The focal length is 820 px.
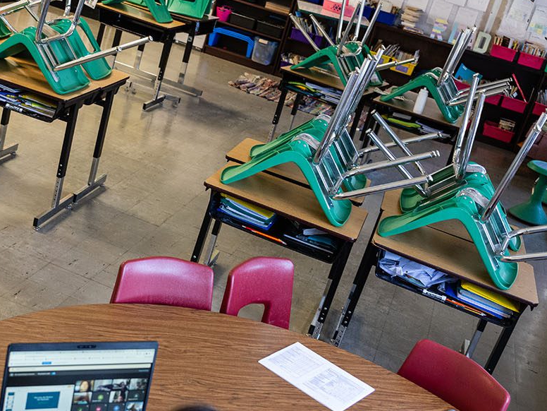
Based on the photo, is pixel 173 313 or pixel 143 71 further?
pixel 143 71

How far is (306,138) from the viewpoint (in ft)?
13.0

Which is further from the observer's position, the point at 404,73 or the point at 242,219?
the point at 404,73

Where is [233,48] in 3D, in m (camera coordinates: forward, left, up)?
(10.49, 0.52, 2.01)

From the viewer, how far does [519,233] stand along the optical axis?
4.02 m

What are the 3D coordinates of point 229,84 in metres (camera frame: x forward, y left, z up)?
(9.37, 0.51, 1.38)

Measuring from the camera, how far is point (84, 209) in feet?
17.2

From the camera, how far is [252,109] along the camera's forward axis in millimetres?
8663

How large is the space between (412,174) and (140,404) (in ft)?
17.6

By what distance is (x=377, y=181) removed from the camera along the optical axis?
7.49 meters

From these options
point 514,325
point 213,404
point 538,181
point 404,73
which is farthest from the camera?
point 404,73

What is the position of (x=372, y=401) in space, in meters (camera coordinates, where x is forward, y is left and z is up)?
(2.57, -0.29, -0.59)

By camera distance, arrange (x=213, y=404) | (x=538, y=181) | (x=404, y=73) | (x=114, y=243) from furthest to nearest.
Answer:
(x=404, y=73)
(x=538, y=181)
(x=114, y=243)
(x=213, y=404)

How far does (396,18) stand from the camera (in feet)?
33.0

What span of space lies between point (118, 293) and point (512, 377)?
9.58 ft

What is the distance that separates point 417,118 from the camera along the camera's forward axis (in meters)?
6.93

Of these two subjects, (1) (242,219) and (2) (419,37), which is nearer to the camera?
(1) (242,219)

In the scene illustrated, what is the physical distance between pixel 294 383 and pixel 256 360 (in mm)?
140

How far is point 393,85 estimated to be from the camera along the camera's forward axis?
9249 millimetres

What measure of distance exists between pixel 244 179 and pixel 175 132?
10.4 ft

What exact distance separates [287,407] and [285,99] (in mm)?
6835

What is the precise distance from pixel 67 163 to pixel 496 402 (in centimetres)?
327

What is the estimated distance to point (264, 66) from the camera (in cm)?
1032
